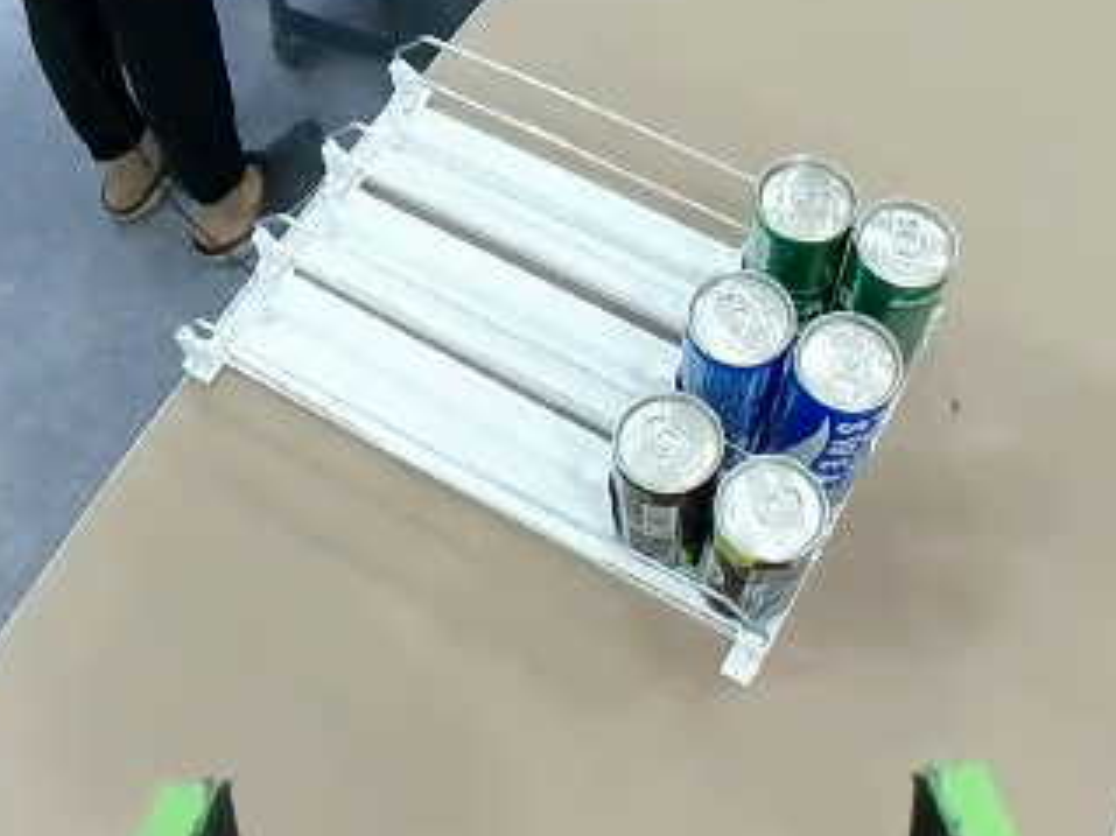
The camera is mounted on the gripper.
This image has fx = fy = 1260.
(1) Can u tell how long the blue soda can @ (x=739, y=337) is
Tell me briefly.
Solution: Maybe 0.071 m.
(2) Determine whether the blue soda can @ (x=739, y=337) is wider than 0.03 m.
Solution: Yep.
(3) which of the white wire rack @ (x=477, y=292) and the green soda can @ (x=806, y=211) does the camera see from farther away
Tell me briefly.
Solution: The farther one is the white wire rack.
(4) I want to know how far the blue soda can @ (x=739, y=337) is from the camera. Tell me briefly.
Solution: That's 0.581 m.
